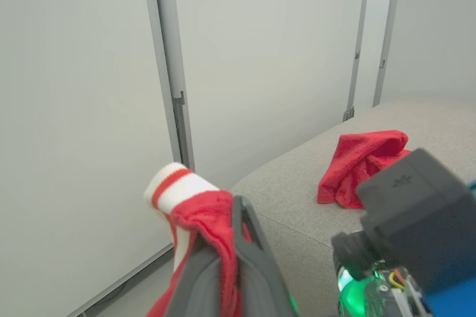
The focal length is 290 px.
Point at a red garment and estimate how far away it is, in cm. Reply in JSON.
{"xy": [368, 151], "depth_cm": 46.0}
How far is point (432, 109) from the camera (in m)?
0.924
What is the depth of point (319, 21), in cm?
105.4
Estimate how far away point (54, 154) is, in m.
0.556
